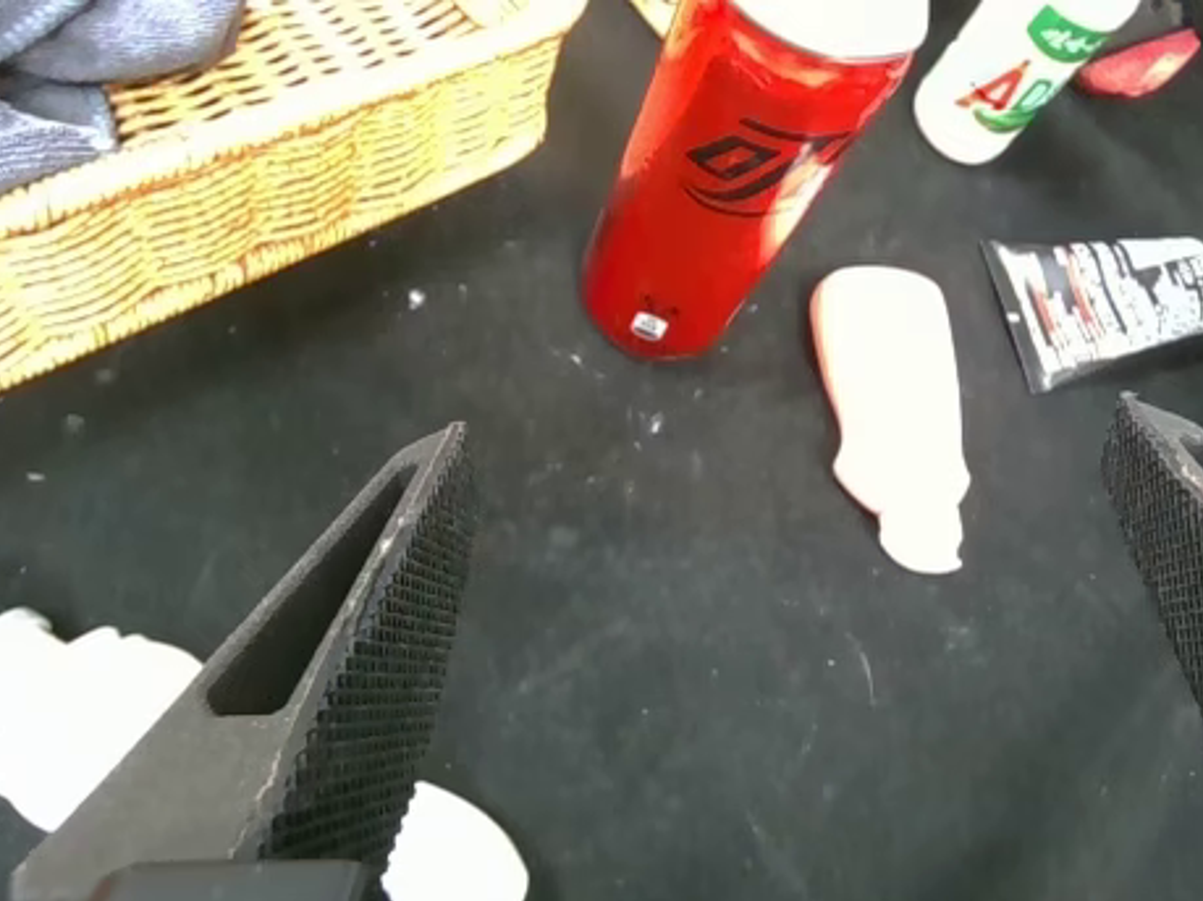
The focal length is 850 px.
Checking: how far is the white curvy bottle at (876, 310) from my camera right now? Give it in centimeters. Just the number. 31.8
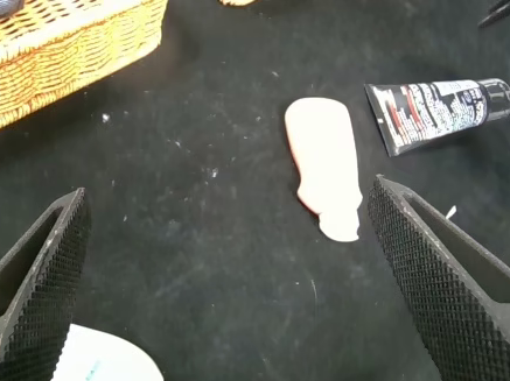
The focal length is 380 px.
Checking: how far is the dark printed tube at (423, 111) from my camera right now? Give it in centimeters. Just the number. 34.8
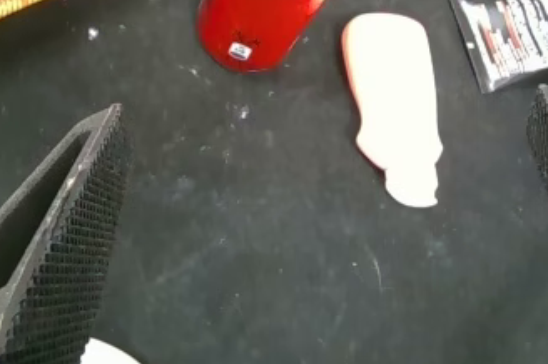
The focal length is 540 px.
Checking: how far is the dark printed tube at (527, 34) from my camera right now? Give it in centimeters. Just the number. 37.9
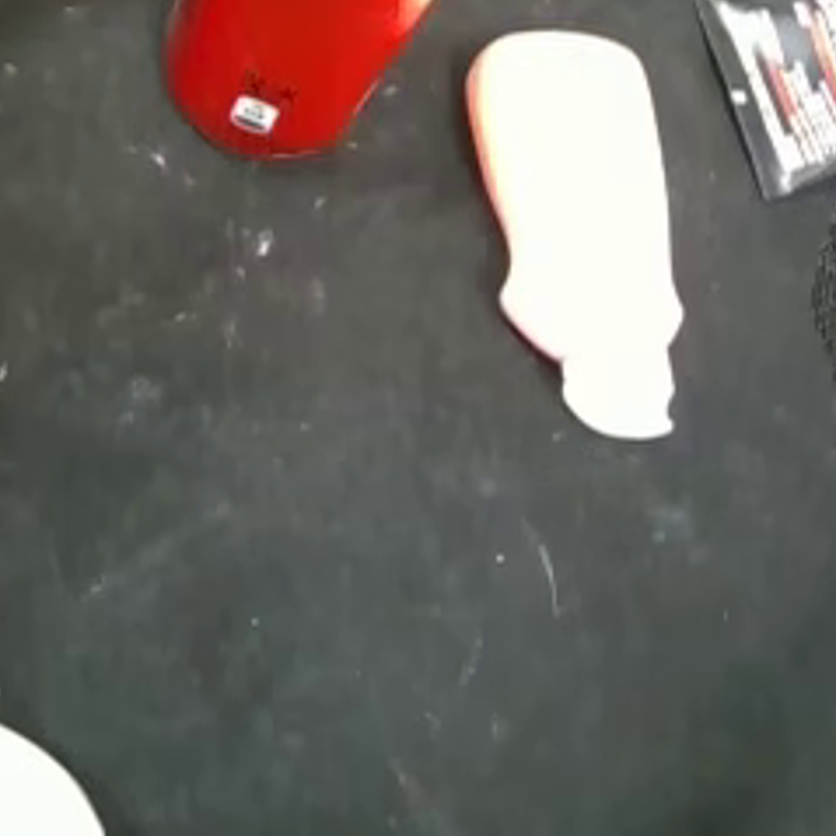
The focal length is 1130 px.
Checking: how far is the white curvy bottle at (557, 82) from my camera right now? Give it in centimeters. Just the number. 31.9
